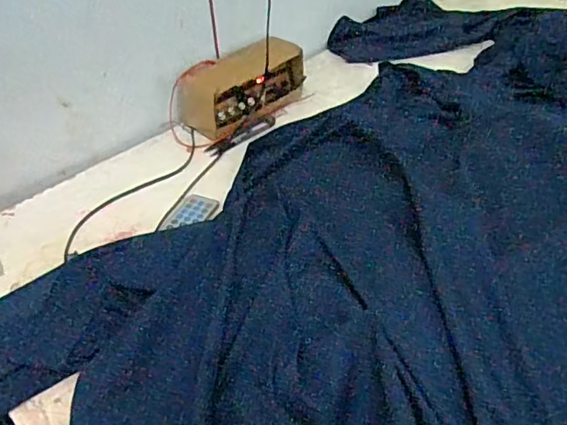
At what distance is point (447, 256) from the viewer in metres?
0.47

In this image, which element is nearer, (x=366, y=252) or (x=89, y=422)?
(x=89, y=422)

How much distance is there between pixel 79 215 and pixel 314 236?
28.3cm

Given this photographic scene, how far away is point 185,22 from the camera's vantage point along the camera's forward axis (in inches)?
27.40

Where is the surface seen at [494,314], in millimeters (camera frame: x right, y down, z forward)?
(175, 85, 437)

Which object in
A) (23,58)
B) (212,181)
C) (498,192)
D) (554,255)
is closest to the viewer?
(554,255)

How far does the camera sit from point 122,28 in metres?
0.64

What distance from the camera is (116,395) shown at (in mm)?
418

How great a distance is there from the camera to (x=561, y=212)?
486 mm

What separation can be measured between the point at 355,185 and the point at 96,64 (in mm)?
348

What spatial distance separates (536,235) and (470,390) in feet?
0.54

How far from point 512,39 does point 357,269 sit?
2.053 ft

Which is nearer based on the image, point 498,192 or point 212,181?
point 498,192

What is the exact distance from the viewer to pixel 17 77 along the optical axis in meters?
0.57

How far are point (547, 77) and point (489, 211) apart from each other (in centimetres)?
34.0

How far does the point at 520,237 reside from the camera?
477 mm

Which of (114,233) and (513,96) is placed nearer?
(114,233)

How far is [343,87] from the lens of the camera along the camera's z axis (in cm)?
83.1

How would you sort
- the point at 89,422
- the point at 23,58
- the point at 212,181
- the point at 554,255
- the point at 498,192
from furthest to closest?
1. the point at 212,181
2. the point at 23,58
3. the point at 498,192
4. the point at 554,255
5. the point at 89,422

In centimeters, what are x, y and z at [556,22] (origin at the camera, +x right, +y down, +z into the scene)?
(47.5, -33.0, 91.7)

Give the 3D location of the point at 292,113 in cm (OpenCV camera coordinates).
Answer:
(1.3, -14.5, 77.1)

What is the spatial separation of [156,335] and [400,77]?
529mm

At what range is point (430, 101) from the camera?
2.336ft
